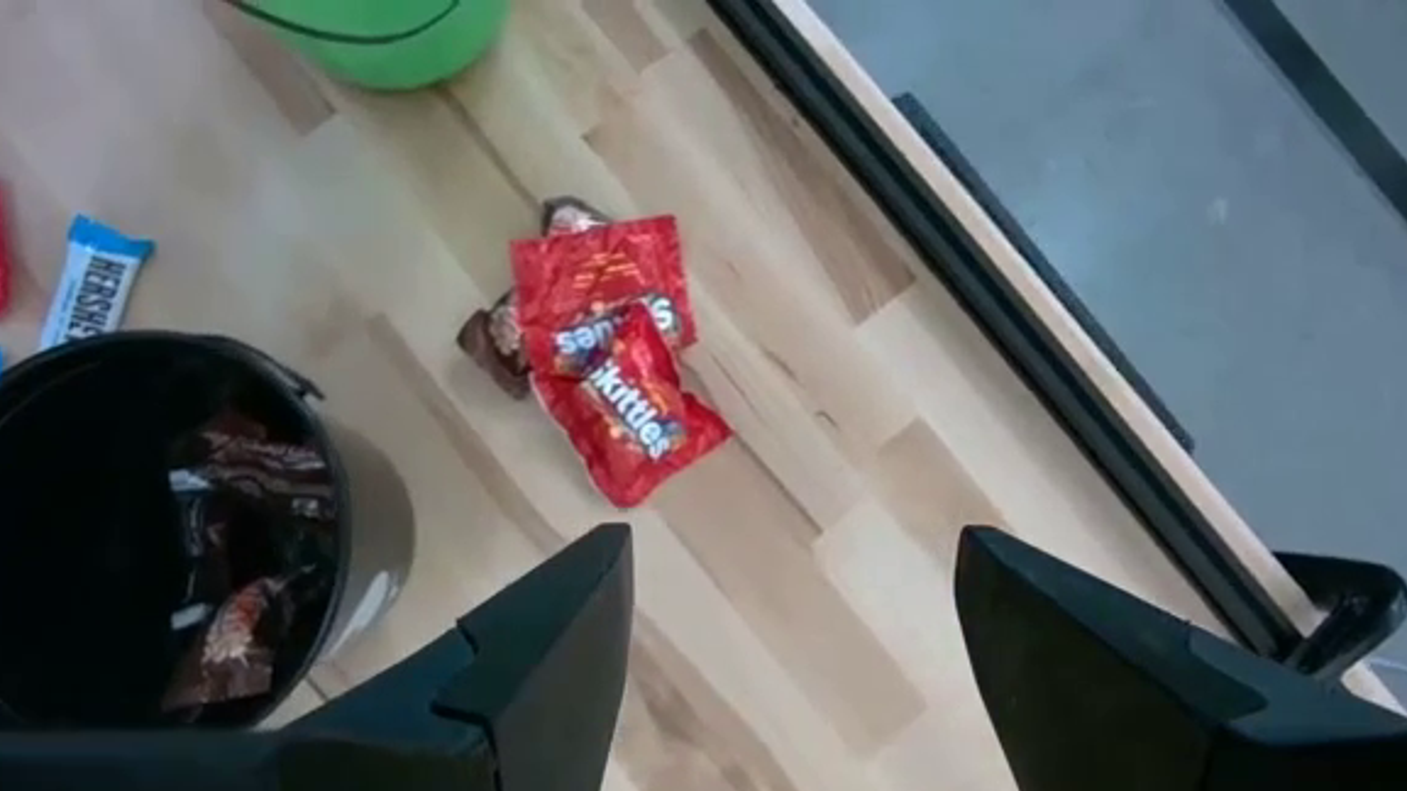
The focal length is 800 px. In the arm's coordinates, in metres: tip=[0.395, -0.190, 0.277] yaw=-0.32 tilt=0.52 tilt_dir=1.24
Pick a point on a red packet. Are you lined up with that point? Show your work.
Red packet: pixel (638, 426)
Spot straight below the gripper: (761, 563)
Offset right in the image ~ -0.057 m
Offset up in the image ~ 0.062 m
Image right, in the arm's axes = (cos(yaw), sin(yaw)) = (cos(-0.32), sin(-0.32)) = (0.949, -0.315)
Image up, in the arm's axes = (-sin(yaw), cos(yaw)) = (0.315, 0.949)
Move = offset right * image right + offset up * image up = -0.057 * (0.949, -0.315) + 0.062 * (0.315, 0.949) = (-0.035, 0.077) m
Goal = tip + move = (0.395, -0.190) + (-0.035, 0.077) = (0.360, -0.113) m
Distance to move = sqrt((-0.035)**2 + 0.077**2) = 0.085 m
Lined up (within 0.02 m)? 0.085 >= 0.02, so no
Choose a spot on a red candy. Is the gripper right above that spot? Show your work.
Red candy: pixel (602, 269)
Spot straight below the gripper: (761, 563)
Offset right in the image ~ -0.076 m
Offset up in the image ~ 0.137 m
Image right, in the arm's axes = (cos(yaw), sin(yaw)) = (cos(-0.32), sin(-0.32)) = (0.949, -0.315)
Image up, in the arm's axes = (-sin(yaw), cos(yaw)) = (0.315, 0.949)
Move = offset right * image right + offset up * image up = -0.076 * (0.949, -0.315) + 0.137 * (0.315, 0.949) = (-0.029, 0.154) m
Goal = tip + move = (0.395, -0.190) + (-0.029, 0.154) = (0.366, -0.036) m
Distance to move = sqrt((-0.029)**2 + 0.154**2) = 0.157 m
Lined up (within 0.02 m)? 0.157 >= 0.02, so no
